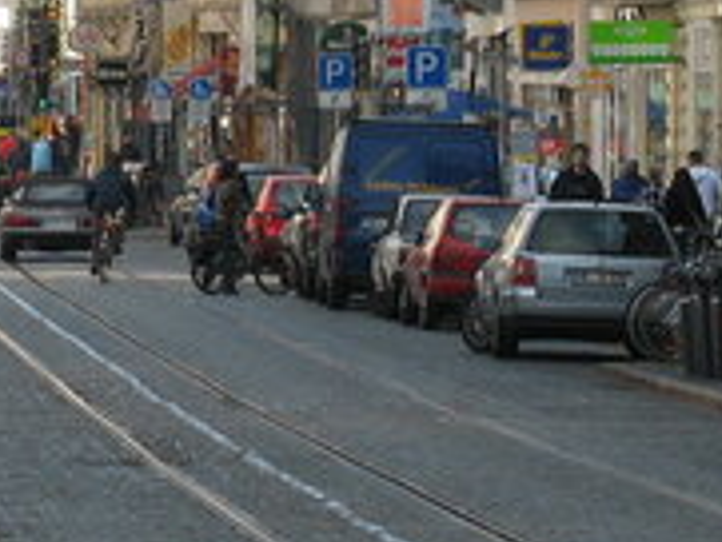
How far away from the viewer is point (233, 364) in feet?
143

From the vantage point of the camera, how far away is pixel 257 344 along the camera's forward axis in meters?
48.0

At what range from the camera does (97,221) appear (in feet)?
227

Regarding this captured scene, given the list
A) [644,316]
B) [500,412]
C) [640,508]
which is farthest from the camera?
[644,316]

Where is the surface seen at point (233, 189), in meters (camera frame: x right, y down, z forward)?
(-1.62, -1.04, 64.13)

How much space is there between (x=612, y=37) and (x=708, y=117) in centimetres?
1015

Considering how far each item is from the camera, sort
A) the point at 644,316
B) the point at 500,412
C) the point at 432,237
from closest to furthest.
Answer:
the point at 500,412
the point at 644,316
the point at 432,237

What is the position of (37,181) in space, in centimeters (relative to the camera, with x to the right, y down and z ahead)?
(-501, -139, 7815)

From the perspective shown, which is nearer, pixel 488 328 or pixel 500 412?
pixel 500 412

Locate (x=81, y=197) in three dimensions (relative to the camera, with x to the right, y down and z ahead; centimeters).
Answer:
(-430, -113, 7769)

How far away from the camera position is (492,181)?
198 feet

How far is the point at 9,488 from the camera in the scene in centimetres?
2823

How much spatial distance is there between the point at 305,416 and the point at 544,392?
5.09m

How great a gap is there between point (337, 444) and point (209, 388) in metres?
7.06

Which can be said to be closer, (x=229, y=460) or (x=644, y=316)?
(x=229, y=460)

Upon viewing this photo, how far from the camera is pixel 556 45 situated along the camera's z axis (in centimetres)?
6908

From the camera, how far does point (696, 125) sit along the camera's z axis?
72.9 metres

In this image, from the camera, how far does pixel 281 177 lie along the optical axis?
230 ft

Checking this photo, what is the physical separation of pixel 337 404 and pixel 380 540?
1265 centimetres

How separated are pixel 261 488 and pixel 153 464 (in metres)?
2.11

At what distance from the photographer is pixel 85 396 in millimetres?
37891

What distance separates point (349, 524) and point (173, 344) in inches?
860

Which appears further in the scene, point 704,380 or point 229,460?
point 704,380
